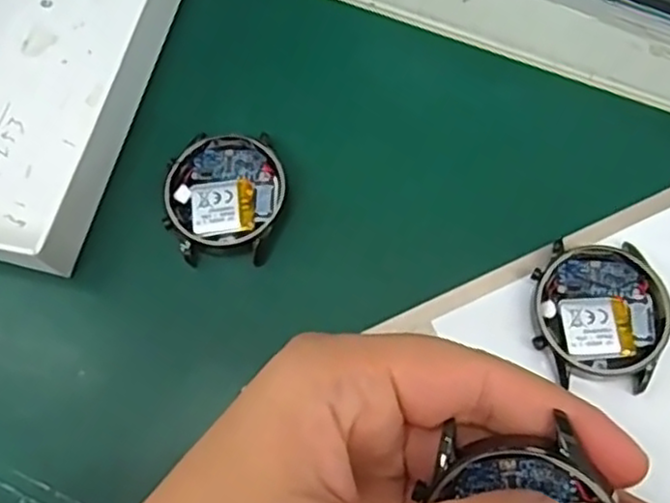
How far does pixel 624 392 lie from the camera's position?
9.15 inches

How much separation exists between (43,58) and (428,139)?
0.537 feet

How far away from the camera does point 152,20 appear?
273 millimetres

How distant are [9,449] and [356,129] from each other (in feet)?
0.581

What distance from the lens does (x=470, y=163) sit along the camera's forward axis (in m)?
0.298

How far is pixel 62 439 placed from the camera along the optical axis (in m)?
0.245

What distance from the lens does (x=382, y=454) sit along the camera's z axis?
0.162m

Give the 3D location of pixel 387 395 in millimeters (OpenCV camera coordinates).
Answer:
(12, 32, 156)

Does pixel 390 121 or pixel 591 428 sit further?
pixel 390 121

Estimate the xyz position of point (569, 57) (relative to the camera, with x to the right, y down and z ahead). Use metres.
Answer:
(0.095, -0.078, 0.278)

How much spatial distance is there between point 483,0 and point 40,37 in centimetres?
18.7

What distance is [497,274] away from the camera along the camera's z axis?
0.251 meters

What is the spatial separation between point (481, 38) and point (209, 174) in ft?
0.406

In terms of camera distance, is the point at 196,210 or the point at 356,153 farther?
the point at 356,153

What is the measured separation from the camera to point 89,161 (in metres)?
0.251

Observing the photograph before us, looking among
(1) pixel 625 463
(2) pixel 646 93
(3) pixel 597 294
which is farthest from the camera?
(2) pixel 646 93

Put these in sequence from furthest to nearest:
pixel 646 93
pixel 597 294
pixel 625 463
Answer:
pixel 646 93 → pixel 597 294 → pixel 625 463

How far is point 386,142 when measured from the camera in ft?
0.972

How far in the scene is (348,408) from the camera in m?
0.153

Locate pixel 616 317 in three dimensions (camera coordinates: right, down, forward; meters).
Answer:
(0.096, 0.023, 0.235)

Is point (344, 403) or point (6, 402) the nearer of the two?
point (344, 403)

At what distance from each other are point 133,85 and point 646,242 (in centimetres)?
20.4

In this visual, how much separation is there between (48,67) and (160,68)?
0.046 metres
